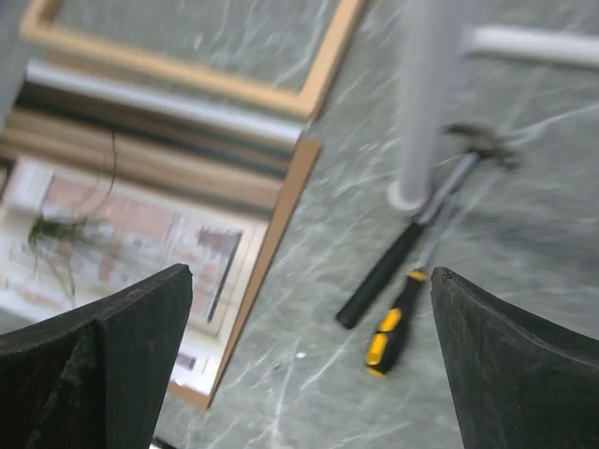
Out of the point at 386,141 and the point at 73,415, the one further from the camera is the point at 386,141.
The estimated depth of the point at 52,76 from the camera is 55.6 cm.
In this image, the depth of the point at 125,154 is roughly 50.4 cm.
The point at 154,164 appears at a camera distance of 49.2 cm.
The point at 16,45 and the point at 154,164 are 30.0 cm apart.
